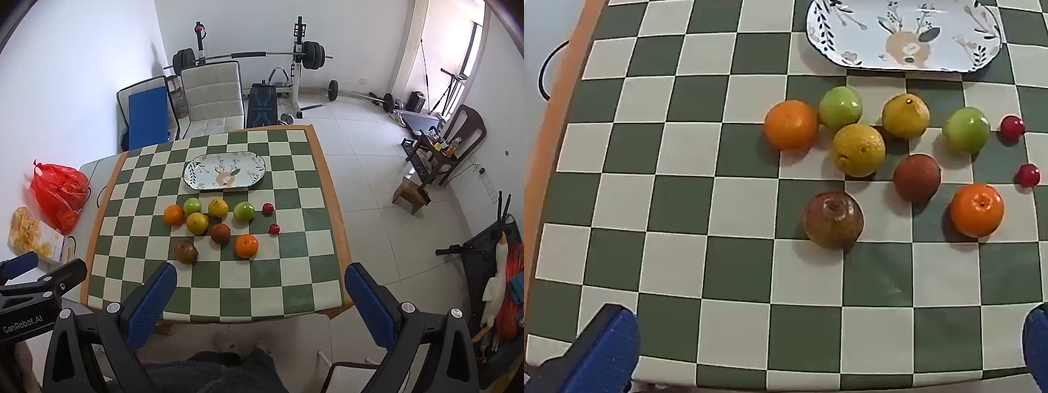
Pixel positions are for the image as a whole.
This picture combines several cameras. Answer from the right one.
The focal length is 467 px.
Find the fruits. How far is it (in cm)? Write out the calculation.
Pixel: (859, 149)
Edge pixels: (858, 123), (858, 179)
Size in the image = 179 - 123 = 56 px
Physical size ≈ 6.3 cm
Distance = focal length × physical size / size in the image = 467 × 6.3 / 56 = 52.5 cm
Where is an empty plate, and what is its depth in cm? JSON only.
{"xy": [904, 28], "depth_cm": 63.6}
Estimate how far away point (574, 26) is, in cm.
65.7
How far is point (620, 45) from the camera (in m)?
0.64
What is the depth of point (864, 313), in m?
0.49
